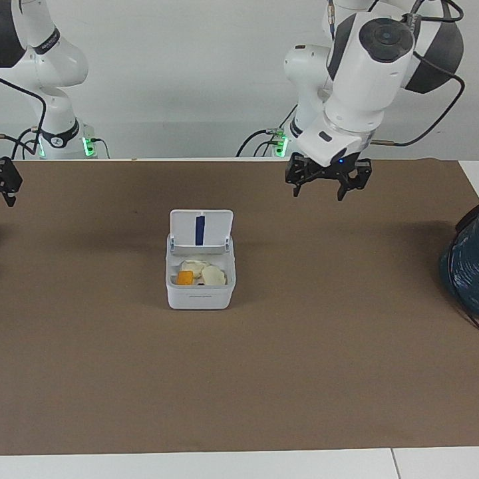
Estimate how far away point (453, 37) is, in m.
0.57
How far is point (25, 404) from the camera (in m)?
0.82
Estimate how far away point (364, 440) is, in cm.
79.7
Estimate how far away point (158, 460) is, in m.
0.77
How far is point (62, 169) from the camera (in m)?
1.21
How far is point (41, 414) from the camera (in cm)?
81.4
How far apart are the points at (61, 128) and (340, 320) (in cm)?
96.3
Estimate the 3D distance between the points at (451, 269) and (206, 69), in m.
1.20
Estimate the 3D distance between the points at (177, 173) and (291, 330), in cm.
56.2
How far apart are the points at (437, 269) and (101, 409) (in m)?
0.87
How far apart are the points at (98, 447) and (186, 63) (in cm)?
143.7
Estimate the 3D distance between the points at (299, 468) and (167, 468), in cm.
24.9
